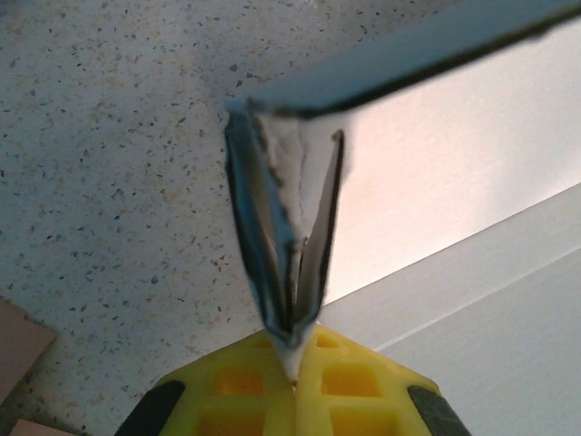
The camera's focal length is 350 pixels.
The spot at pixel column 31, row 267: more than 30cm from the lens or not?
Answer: no
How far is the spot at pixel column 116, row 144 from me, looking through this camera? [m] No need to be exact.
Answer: It's roughly 0.17m from the lens.
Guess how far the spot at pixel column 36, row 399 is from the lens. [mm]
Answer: It's 145mm away.
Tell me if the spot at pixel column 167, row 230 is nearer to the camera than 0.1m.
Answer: no
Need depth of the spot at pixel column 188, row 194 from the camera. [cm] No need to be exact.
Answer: Its depth is about 16cm.
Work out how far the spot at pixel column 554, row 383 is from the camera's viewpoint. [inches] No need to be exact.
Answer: Roughly 6in.
